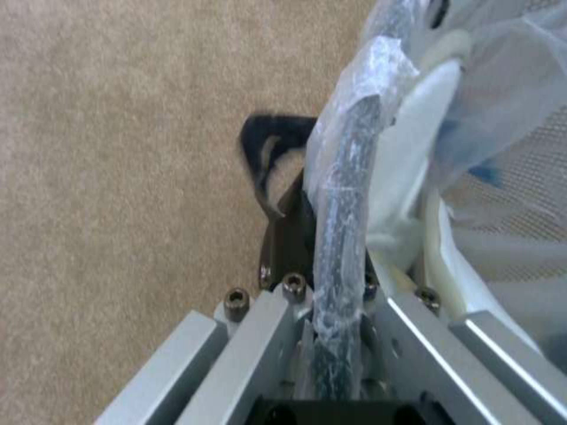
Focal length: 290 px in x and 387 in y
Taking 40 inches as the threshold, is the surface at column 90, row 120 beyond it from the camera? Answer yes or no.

no

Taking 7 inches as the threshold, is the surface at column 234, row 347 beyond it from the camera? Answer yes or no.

no

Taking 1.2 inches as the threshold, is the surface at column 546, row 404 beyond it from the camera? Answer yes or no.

yes

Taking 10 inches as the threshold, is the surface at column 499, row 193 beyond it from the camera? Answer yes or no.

no

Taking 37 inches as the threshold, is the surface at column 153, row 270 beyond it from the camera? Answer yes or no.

no

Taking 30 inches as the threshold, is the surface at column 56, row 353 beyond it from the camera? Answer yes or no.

no

